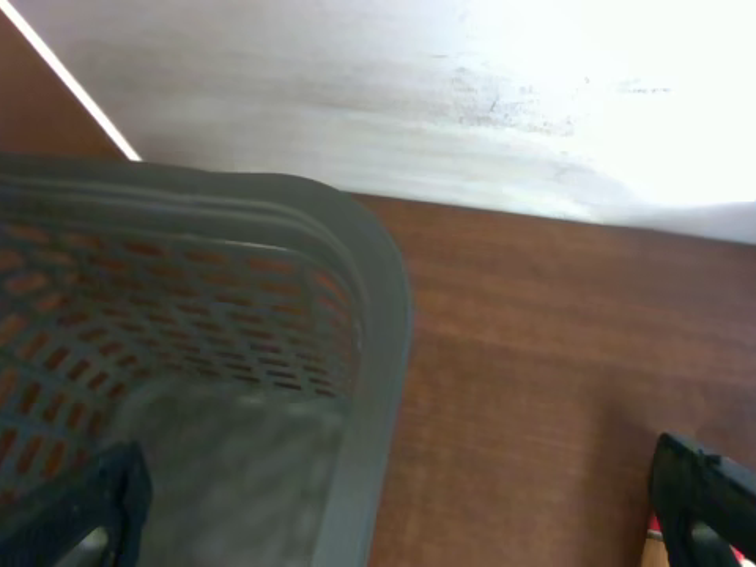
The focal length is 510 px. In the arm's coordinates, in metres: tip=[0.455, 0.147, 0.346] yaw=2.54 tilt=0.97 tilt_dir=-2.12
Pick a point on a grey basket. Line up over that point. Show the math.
Grey basket: pixel (106, 281)
Going straight down, the gripper lands at: (436, 546)
Offset right in the picture ≈ -0.194 m
Offset up in the picture ≈ 0.136 m
Picture right, in the arm's axes = (cos(yaw), sin(yaw)) = (cos(2.54), sin(2.54)) = (-0.824, 0.566)
Picture up, in the arm's axes = (-sin(yaw), cos(yaw)) = (-0.566, -0.824)
Move = offset right * picture right + offset up * picture up = -0.194 * (-0.824, 0.566) + 0.136 * (-0.566, -0.824) = (0.083, -0.222) m
Target = tip + move = (0.455, 0.147) + (0.083, -0.222) = (0.538, -0.075) m
Length of the move = sqrt(0.083^2 + (-0.222)^2) = 0.237 m
Lined up before moving (within 0.02 m)? 0.237 >= 0.02, so no
